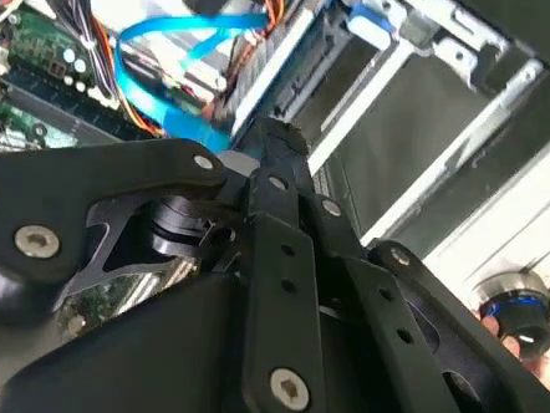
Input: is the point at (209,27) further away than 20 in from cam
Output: nope
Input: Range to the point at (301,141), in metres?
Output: It's roughly 0.155 m from the lens.
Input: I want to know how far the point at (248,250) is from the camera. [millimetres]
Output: Close to 90 mm.
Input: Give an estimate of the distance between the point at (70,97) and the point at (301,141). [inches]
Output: The distance is about 9.4 in.
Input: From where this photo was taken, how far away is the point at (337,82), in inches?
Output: Maybe 8.0 in.
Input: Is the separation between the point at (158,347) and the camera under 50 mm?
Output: nope
